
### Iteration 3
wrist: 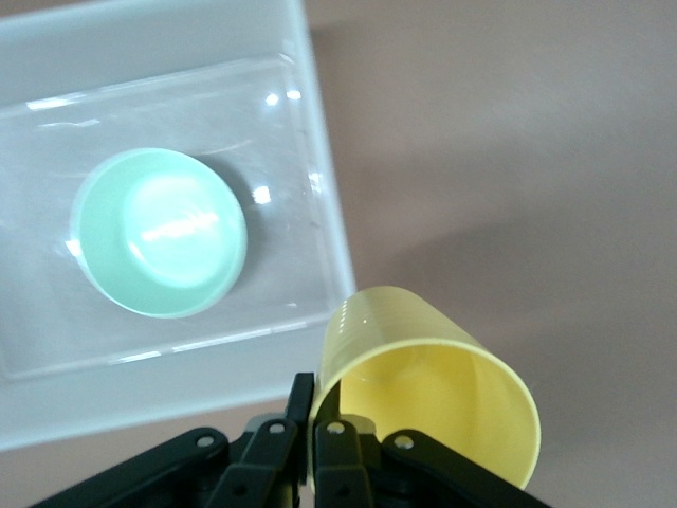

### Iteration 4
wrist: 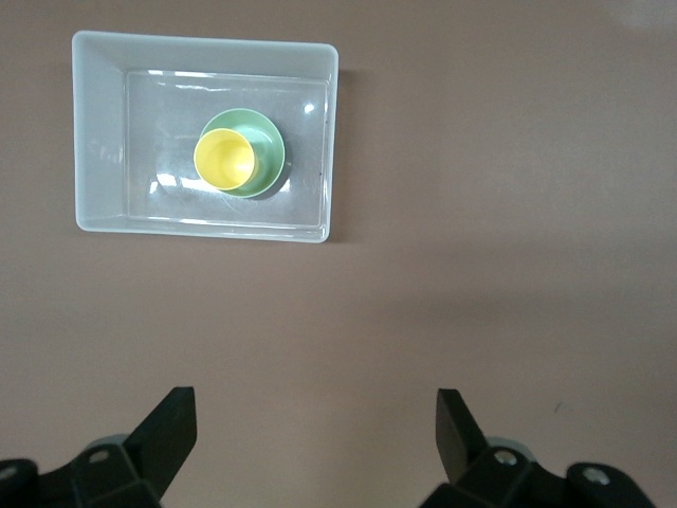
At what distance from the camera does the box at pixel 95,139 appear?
54.2 centimeters
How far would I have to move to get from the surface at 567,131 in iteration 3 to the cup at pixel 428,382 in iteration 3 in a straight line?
25.0 centimeters
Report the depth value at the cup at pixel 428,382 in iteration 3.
21.4 centimeters
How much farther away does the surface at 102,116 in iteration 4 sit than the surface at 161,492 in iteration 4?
42.0 centimeters
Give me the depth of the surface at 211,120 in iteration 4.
59.7 centimeters
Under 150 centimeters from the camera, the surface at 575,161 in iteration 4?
yep
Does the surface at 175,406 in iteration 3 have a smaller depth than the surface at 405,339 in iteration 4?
yep
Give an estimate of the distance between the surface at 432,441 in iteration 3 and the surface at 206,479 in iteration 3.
6.1 centimeters
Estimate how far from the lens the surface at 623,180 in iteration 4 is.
61.3 centimeters
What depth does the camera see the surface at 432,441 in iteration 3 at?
11.1 centimeters
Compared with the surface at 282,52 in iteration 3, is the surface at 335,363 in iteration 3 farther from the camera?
nope
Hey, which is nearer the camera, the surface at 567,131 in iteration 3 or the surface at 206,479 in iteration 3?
the surface at 206,479 in iteration 3
